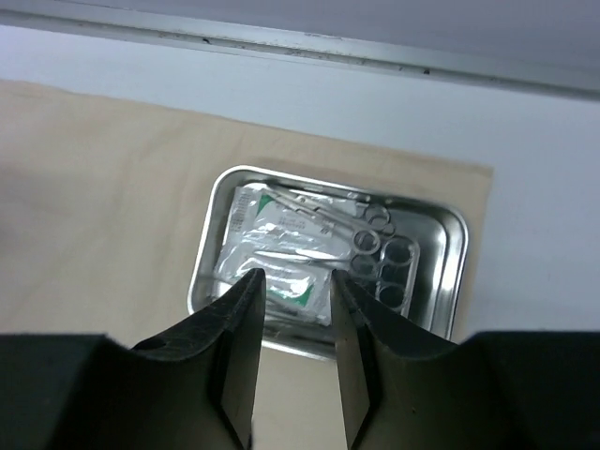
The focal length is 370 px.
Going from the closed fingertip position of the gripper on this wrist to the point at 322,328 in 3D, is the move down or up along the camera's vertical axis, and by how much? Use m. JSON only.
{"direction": "down", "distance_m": 0.085}

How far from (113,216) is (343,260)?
255 mm

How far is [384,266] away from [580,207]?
0.649ft

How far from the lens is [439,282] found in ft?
1.185

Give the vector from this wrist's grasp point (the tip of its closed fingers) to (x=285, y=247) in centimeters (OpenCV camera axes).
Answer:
(-1.0, 0.5, 22.9)

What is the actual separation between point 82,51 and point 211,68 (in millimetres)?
159

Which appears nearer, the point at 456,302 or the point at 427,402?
the point at 427,402

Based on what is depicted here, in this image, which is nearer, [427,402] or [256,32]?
[427,402]

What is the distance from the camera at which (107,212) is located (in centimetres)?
40.6

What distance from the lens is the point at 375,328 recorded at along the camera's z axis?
3.26 inches

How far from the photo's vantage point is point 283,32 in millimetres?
400

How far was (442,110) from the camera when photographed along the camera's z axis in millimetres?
377

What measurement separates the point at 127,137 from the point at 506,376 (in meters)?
0.446

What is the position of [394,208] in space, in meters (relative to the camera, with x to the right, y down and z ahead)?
(0.097, -0.015, 0.373)

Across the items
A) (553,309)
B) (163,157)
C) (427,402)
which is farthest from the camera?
(163,157)

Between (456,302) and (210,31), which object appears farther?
(210,31)

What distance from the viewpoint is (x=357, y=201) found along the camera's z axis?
37.8 centimetres

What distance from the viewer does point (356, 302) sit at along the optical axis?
10.2 centimetres

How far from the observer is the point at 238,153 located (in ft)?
1.294

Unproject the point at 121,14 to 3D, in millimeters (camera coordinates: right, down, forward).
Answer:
(-204, -242, 422)

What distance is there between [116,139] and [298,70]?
0.710 ft

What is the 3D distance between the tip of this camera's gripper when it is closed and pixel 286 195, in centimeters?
24.0

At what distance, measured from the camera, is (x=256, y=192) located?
0.387 meters

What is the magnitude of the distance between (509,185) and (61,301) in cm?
49.1

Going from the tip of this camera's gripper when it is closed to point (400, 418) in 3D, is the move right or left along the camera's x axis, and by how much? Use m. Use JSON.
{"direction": "right", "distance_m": 0.018}

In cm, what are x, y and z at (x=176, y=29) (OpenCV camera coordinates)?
(-13.8, -22.1, 41.6)

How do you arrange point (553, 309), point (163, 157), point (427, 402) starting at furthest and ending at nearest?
point (163, 157) > point (553, 309) > point (427, 402)
